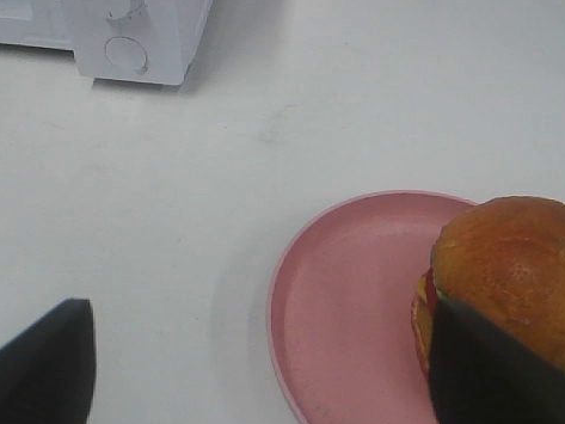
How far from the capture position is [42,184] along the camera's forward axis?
1.505 feet

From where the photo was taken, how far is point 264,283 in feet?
1.347

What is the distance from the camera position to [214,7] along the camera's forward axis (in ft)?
2.061

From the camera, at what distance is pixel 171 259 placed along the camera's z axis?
419 mm

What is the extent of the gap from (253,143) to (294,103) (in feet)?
0.215

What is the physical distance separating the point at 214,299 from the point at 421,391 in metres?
0.141

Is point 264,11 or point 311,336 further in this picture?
point 264,11

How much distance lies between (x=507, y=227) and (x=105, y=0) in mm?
324

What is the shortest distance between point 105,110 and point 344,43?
9.67 inches

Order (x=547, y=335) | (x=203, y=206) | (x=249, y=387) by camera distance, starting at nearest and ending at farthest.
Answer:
1. (x=547, y=335)
2. (x=249, y=387)
3. (x=203, y=206)

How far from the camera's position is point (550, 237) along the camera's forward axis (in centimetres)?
28.5

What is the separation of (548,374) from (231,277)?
32.8 cm

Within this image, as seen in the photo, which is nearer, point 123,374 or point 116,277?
point 123,374

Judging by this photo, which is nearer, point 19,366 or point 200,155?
point 19,366

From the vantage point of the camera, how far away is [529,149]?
0.510 meters

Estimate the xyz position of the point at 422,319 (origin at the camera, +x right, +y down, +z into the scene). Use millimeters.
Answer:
(84, 64, 365)

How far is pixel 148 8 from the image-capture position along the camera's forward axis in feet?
1.502

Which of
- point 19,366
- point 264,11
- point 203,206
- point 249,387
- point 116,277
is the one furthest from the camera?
point 264,11

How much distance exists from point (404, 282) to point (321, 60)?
259mm

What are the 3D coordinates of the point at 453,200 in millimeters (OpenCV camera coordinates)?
(121, -9, 429)

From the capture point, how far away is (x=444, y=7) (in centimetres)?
64.7

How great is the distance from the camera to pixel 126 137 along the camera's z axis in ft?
1.629

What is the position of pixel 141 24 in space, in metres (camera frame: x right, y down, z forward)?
(-0.113, -0.150, 0.469)
